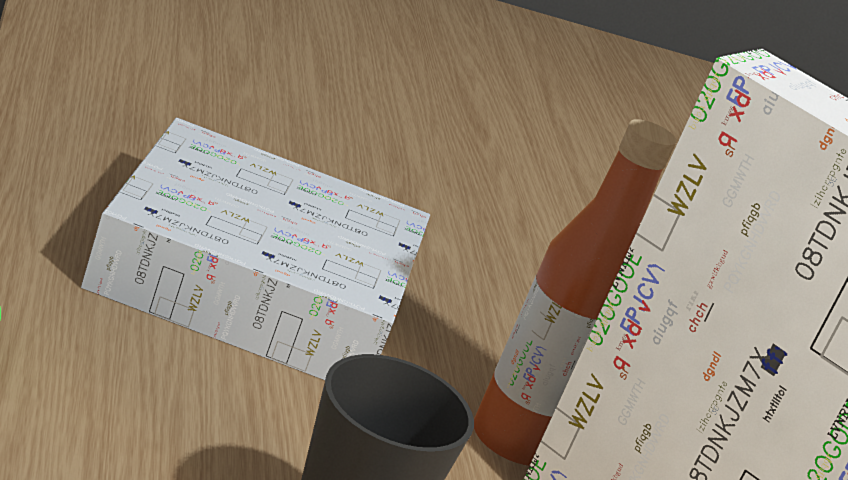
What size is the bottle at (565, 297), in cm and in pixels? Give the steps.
True size ≈ 23.5 cm
Endpoints: (495, 451), (646, 121)
Size in pixels = √((646 - 495)² + (451 - 121)²) = 363 px
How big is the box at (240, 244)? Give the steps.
True size ≈ 19.2 cm
Endpoints: (115, 197), (398, 305)
Size in pixels = √((398 - 115)² + (305 - 197)²) = 303 px
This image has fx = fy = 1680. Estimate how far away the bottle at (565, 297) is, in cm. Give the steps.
Depth = focal length × true size / size in pixels = 1680 × 23.5 / 363 = 108.8 cm
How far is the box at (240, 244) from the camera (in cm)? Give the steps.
Depth = focal length × true size / size in pixels = 1680 × 19.2 / 303 = 106.5 cm
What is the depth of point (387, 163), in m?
1.39
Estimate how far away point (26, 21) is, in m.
1.39
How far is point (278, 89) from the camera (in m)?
1.45
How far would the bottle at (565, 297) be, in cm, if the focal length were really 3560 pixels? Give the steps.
Depth = focal length × true size / size in pixels = 3560 × 23.5 / 363 = 230.5 cm
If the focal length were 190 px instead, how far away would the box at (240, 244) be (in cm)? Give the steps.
Depth = focal length × true size / size in pixels = 190 × 19.2 / 303 = 12.0 cm
